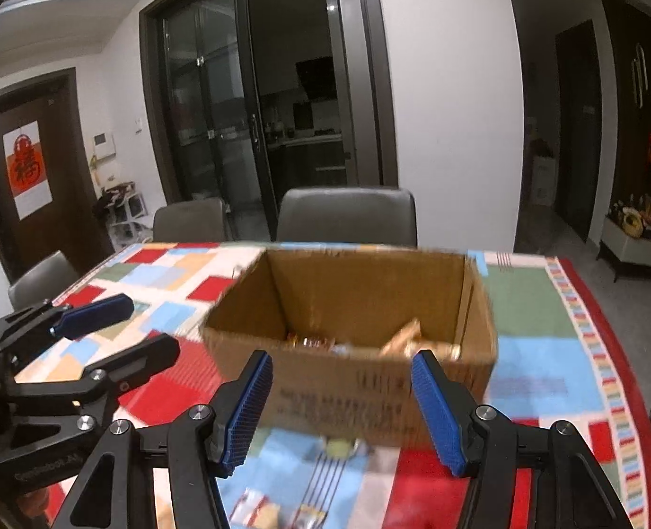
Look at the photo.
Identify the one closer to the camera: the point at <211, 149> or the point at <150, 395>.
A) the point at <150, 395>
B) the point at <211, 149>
A) the point at <150, 395>
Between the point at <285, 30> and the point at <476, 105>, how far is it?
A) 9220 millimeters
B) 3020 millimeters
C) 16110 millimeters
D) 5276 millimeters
B) 3020 millimeters
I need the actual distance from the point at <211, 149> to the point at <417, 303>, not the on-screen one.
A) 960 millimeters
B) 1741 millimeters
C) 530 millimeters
B) 1741 millimeters
